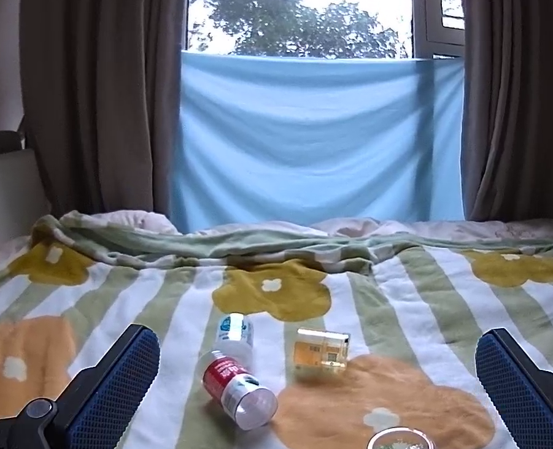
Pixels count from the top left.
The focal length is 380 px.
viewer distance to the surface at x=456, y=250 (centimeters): 87.0
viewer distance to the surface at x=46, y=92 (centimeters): 107.1
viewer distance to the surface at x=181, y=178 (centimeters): 135.0
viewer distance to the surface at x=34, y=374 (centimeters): 45.6
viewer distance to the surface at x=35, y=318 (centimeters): 56.7
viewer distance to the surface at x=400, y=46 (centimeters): 126.9
